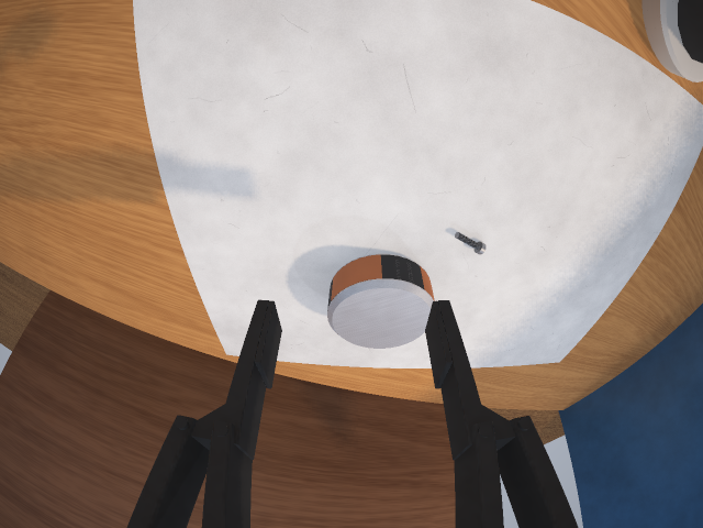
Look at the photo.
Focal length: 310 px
the can side relative to gripper (left/right) = Right.
forward gap from the jaw tips along the gripper's axis to the can = 6.1cm.
closest to fingertips between the point at x=210, y=91 and the bolt = The bolt.
the point at x=390, y=215 depth value = 21.2cm.
L/R of the point at x=390, y=215 w.r.t. gripper = Right.
the point at x=699, y=245 offset from the jaw tips along pointing direction = 8.7cm.
required lateral move for the point at x=699, y=245 = Right.
